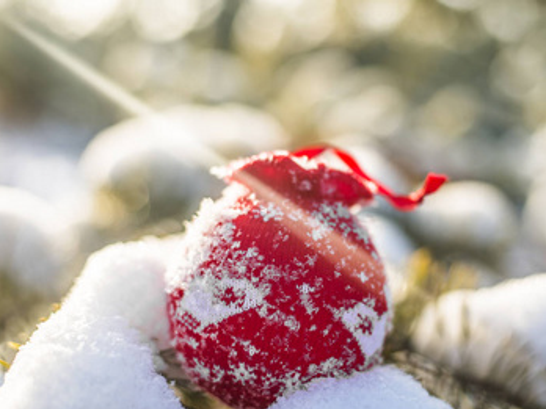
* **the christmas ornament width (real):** 7.5 cm.
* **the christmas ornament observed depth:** 25.0 cm.
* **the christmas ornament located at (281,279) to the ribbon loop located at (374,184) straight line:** 5.4 cm.
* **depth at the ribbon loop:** 27.8 cm.
